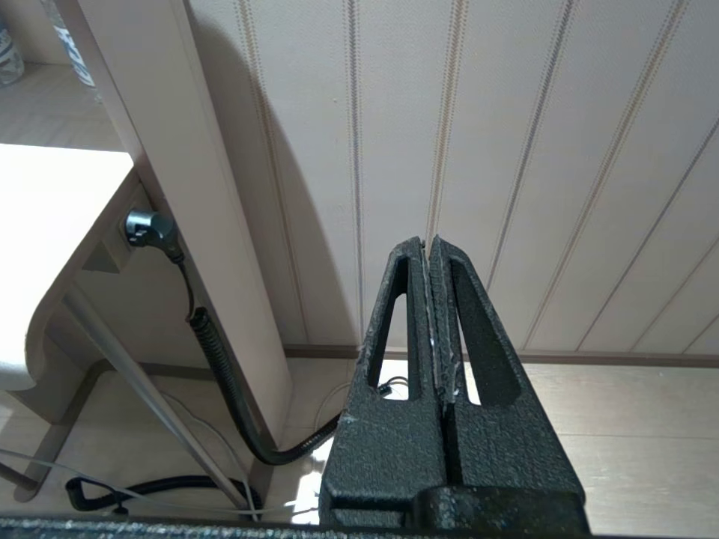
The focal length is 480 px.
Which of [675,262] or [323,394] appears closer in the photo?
[675,262]

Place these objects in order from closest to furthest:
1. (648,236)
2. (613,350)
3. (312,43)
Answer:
1. (312,43)
2. (648,236)
3. (613,350)

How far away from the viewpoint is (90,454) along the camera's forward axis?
1.071 m

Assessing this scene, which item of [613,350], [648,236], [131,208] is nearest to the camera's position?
[131,208]

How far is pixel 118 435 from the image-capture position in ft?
3.578

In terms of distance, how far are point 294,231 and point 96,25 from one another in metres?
0.514

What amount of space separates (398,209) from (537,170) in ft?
0.727

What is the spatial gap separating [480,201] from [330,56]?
0.996ft

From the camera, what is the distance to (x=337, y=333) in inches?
44.60

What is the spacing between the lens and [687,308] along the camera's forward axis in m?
0.840

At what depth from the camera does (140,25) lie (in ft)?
1.409

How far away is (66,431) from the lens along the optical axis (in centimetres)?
110.1

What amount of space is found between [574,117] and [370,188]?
1.007 feet

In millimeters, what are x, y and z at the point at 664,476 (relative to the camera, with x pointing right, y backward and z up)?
(617, -944, -419)

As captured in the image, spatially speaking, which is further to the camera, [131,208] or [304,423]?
[304,423]

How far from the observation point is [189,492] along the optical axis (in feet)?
3.290

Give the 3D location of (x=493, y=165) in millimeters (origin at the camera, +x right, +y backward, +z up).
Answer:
(190, -679, 147)

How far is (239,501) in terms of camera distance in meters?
0.911

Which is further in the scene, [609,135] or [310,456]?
[310,456]

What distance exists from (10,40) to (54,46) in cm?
4.0

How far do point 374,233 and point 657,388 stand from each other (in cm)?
75.6

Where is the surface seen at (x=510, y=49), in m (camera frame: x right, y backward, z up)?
(0.173, -0.546, 0.253)

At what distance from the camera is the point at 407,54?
574 millimetres
